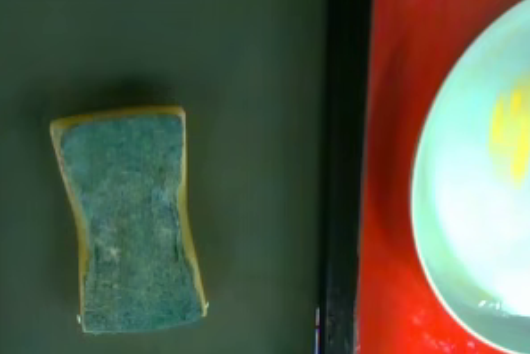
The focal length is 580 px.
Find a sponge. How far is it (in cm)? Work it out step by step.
Pixel: (118, 147)
Endpoints: (116, 112), (143, 332)
Apparent size = √((143 − 116)² + (332 − 112)²) = 222 px
Real size ≈ 9.4 cm
Depth = focal length × real size ÷ apparent size = 580 × 9.4 ÷ 222 = 24.6 cm
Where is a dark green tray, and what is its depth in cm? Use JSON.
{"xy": [43, 18], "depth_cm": 24.3}
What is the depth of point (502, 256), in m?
0.301
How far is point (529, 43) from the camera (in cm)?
27.7
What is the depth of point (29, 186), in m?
0.257
